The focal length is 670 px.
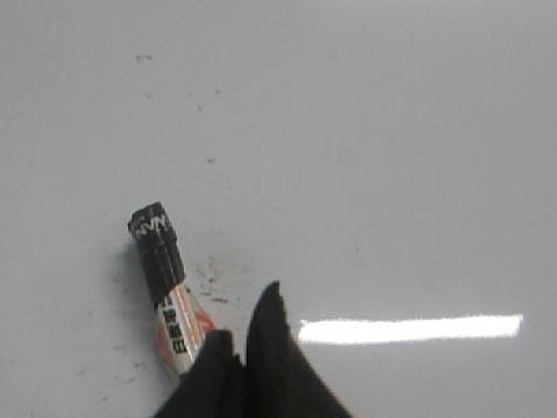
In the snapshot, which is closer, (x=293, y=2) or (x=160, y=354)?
(x=160, y=354)

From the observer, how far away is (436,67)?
368mm

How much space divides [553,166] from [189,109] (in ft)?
0.63

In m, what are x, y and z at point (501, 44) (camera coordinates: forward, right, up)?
(0.372, 0.120, 0.089)

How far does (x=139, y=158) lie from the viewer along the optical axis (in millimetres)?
351

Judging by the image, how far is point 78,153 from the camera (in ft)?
1.15

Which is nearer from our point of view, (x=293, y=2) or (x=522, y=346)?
(x=522, y=346)

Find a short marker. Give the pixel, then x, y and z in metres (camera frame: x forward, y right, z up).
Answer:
[162,275], at (0.312, -0.054, -0.031)

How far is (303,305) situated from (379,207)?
0.212ft

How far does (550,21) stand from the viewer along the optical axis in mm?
375

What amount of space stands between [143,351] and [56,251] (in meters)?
0.07

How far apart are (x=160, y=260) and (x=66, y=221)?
0.06 m

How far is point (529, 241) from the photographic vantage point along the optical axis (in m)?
0.35

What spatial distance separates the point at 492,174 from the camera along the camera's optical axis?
1.169 feet

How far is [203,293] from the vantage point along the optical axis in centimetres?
33.9

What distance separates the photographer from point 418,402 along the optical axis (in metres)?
0.33

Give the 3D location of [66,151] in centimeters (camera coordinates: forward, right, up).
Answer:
(35.0, -11.2, 3.0)
